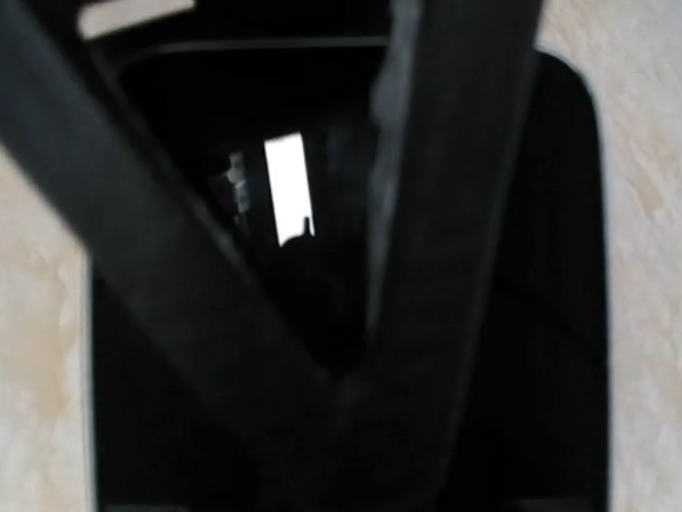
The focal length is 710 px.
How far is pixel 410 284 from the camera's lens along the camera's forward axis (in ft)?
0.21

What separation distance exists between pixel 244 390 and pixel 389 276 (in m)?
0.02

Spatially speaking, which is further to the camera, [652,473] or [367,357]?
[652,473]

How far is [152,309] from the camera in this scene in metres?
0.06

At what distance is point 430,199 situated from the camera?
61 millimetres

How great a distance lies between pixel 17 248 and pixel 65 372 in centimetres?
4.4

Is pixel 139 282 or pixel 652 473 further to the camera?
pixel 652 473

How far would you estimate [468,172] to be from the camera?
0.06m

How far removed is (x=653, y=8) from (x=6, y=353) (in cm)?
52.1

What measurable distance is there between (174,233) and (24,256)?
180 millimetres

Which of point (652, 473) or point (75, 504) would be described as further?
point (652, 473)

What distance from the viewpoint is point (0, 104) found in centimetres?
5.6

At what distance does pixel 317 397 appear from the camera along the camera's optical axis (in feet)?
0.23

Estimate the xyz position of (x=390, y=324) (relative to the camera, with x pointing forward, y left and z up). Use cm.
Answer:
(6.6, -0.5, -0.6)

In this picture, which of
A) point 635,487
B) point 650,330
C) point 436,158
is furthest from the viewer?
point 650,330

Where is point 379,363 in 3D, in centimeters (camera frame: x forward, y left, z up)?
(6.8, -0.4, -1.0)

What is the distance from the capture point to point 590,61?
43.0 centimetres

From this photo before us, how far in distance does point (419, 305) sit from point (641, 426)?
0.980 ft

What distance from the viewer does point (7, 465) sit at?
0.631 ft

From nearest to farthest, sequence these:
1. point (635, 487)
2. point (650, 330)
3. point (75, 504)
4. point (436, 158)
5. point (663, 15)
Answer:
1. point (436, 158)
2. point (75, 504)
3. point (635, 487)
4. point (650, 330)
5. point (663, 15)

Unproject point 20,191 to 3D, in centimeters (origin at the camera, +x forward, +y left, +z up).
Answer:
(22.7, 10.9, 2.2)

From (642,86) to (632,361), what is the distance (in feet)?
0.70

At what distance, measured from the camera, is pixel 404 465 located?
0.245ft
